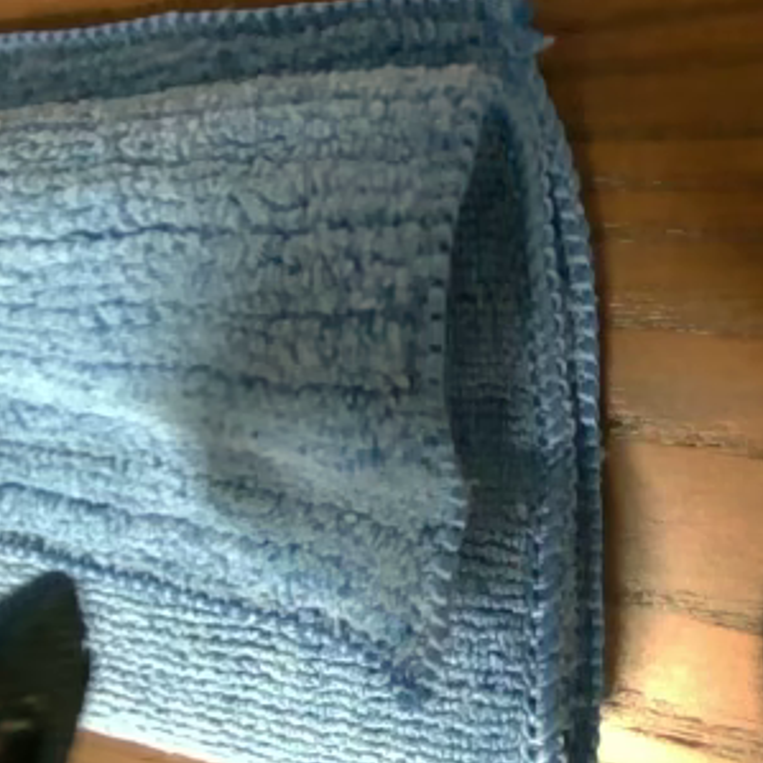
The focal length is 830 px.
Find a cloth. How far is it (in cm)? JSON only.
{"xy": [105, 304], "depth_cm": 11.1}
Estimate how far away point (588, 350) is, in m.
0.107
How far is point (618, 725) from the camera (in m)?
0.121
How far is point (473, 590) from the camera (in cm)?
11.2
